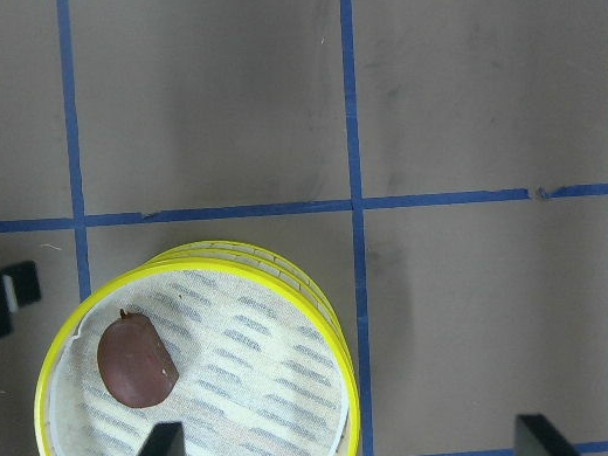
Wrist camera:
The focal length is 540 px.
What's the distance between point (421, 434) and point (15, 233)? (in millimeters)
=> Around 405 mm, point to point.
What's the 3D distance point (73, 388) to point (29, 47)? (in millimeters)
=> Best guess: 289 mm.
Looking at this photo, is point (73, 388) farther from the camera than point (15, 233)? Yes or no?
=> No
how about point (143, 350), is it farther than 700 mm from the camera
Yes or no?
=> No
